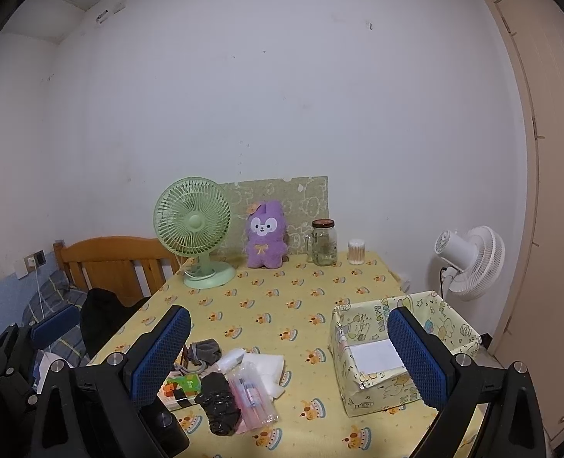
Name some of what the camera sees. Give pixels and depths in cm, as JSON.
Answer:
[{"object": "patterned paper box", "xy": [373, 398], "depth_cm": 22.0}]

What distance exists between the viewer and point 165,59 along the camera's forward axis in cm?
71.6

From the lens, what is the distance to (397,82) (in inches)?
27.31

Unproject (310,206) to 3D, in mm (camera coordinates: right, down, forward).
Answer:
(102, -81, 844)

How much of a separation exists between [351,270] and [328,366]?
39.6 centimetres

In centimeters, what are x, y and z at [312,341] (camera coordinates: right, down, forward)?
(5.7, 21.6, 42.2)

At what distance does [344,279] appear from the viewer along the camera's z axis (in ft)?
2.15

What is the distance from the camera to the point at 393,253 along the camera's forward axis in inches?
33.98

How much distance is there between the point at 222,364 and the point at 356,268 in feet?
1.69

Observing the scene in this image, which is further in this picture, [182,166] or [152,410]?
[182,166]

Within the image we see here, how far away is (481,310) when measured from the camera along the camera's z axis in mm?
897

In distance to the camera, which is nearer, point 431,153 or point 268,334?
point 268,334

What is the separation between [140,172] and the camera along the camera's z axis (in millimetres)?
843

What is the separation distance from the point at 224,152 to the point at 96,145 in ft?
2.21

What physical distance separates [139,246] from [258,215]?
0.55 metres

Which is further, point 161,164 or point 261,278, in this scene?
point 161,164

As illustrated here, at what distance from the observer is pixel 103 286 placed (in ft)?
3.17

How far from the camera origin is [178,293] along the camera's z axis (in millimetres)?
642
